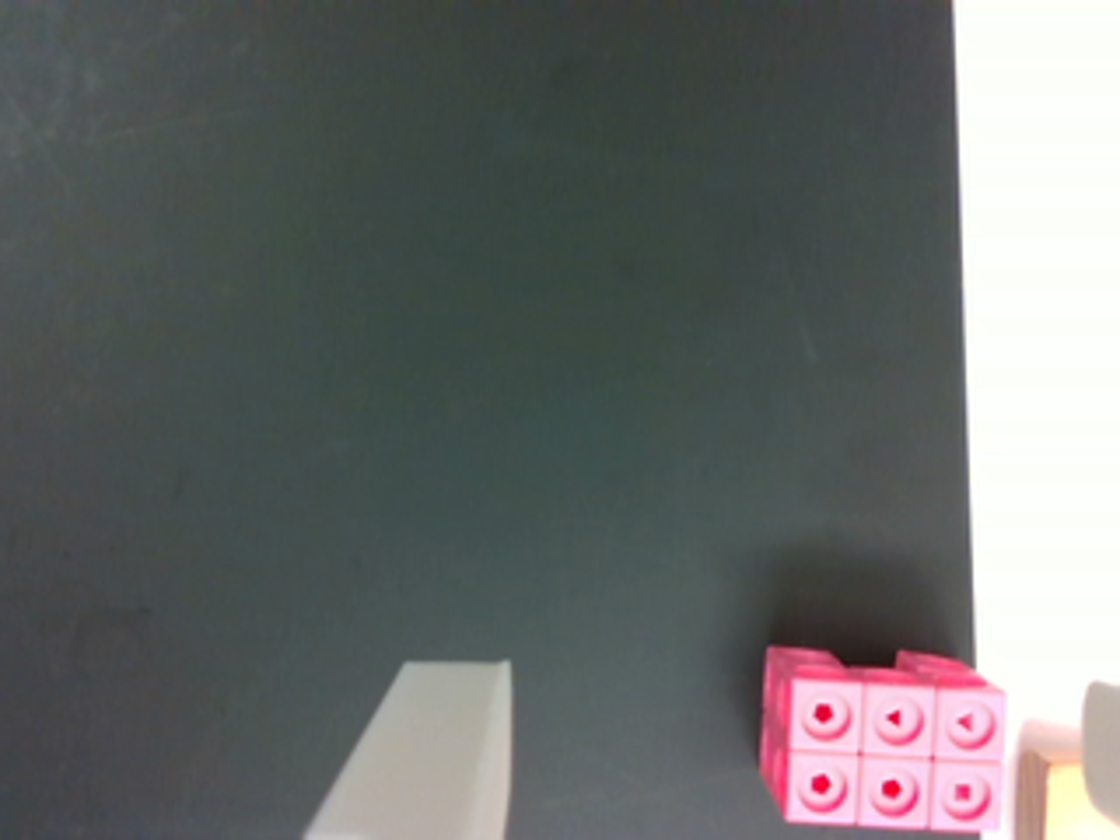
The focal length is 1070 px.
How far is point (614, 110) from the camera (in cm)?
33.5
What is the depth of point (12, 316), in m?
0.338
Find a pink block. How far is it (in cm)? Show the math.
Pixel: (894, 782)
Opposite edges: (862, 792), (929, 792)
Apparent size = 929 - 862 = 67 px
True size ~ 1.8 cm
Distance = focal length * true size / apparent size = 1070 * 1.8 / 67 = 28.7 cm
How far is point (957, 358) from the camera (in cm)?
33.5
